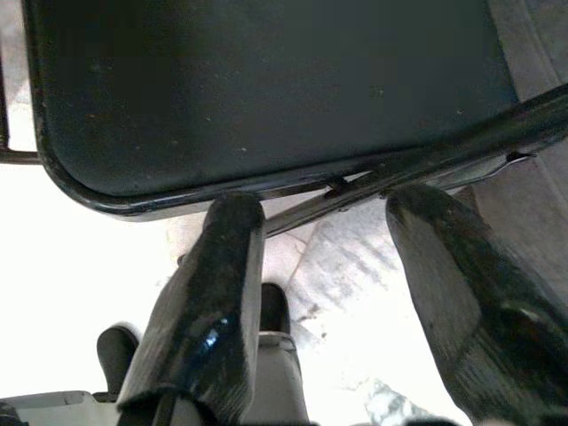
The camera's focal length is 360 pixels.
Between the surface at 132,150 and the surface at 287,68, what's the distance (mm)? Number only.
140
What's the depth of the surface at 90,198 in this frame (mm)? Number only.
276
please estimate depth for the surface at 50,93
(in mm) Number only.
278
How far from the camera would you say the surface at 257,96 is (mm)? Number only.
292
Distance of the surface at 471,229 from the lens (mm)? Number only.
70
